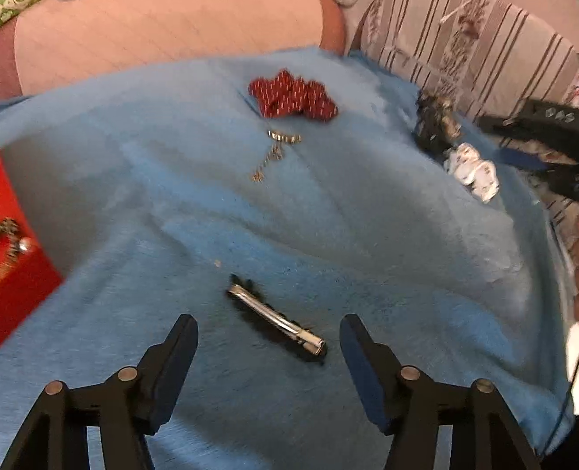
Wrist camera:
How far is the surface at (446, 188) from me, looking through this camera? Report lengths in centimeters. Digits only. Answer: 26.7
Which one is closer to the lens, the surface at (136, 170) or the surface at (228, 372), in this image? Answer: surface at (228, 372)
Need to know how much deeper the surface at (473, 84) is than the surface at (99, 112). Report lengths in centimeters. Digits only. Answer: 16.8
